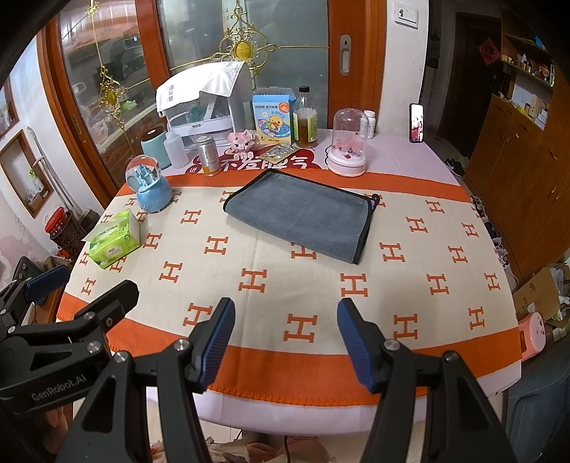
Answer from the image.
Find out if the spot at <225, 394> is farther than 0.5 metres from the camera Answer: no
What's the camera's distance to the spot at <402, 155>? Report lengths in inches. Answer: about 24.1 inches
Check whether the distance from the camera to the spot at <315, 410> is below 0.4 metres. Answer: yes
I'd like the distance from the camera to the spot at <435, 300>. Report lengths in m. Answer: about 0.319 metres
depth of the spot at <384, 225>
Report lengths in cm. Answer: about 43.0 centimetres
